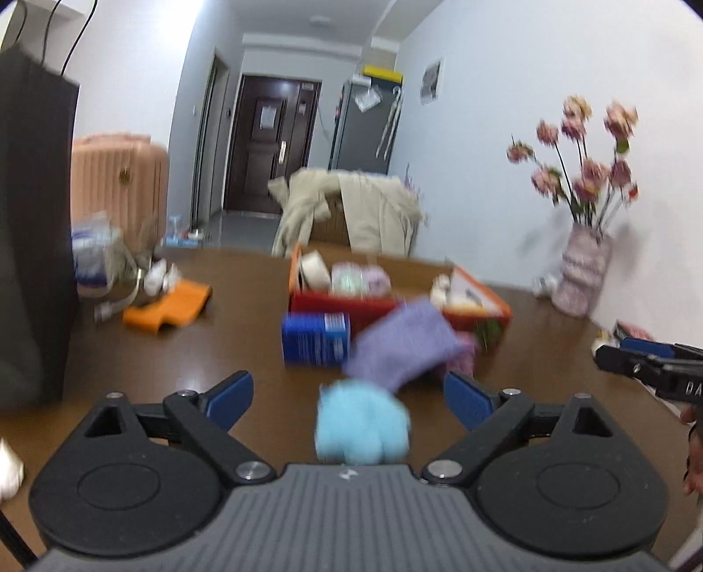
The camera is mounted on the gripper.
- How far into the scene is point (341, 305), counting from the camera in meters? Roughly is fine.
= 0.4
- Point (334, 206) or point (430, 72), which one's closer?
= point (334, 206)
- what is distance of point (209, 71) to the camera
I need it in meters. Roughly is fine.
= 2.6
- Point (447, 214) closer than point (203, 276)? Answer yes or no.
= No.
- Now find how far point (209, 71) is from point (334, 206). I need it in meters. Roughly is fine.
= 2.8
